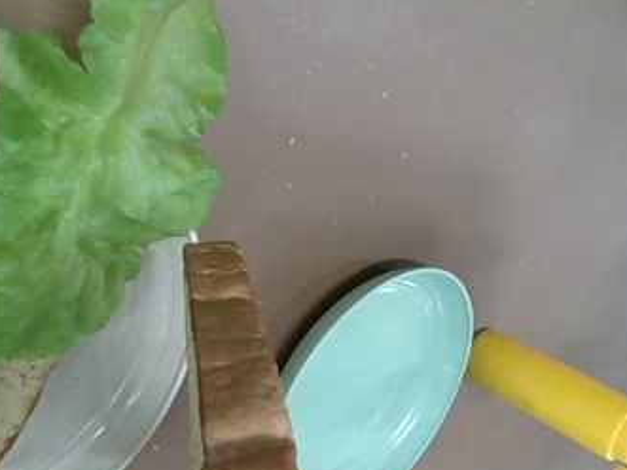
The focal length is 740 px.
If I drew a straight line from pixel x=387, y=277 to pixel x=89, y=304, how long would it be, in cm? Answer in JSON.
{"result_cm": 20.7}
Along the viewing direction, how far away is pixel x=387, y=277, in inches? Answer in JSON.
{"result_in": 17.8}
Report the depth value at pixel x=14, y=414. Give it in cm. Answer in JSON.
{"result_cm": 29.4}
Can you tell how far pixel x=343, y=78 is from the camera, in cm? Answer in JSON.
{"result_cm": 39.5}
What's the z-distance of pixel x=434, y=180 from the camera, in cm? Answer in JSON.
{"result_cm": 49.1}
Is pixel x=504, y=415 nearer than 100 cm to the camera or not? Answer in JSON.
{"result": true}
